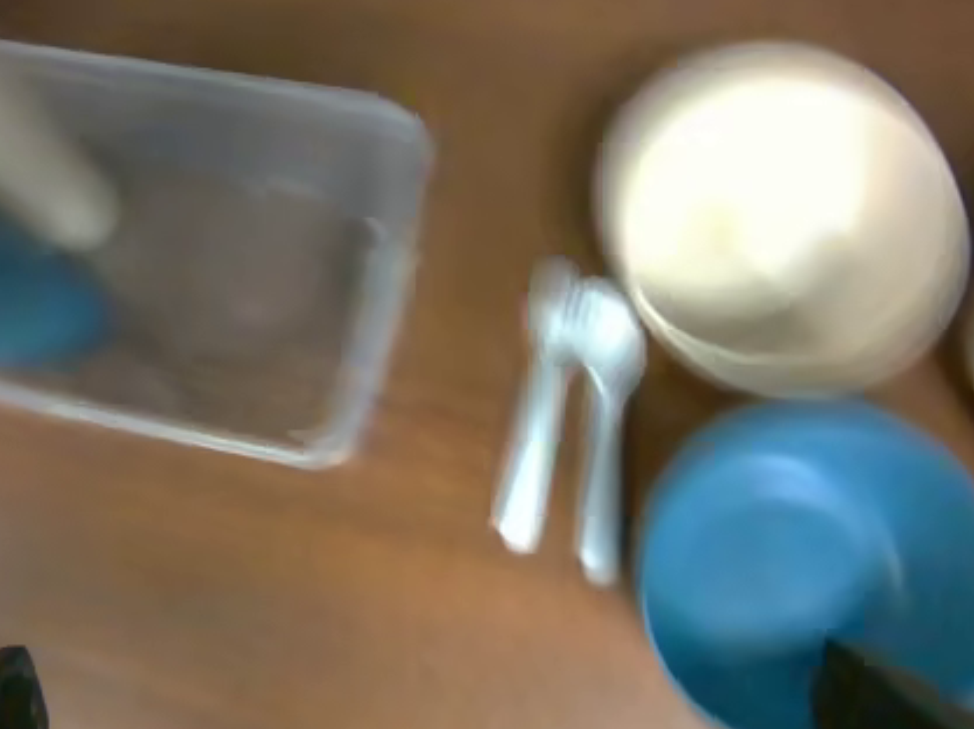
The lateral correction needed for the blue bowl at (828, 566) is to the right.
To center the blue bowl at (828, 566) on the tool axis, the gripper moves 0.225m to the right and 0.175m down.
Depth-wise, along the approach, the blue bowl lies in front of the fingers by 0.266m.
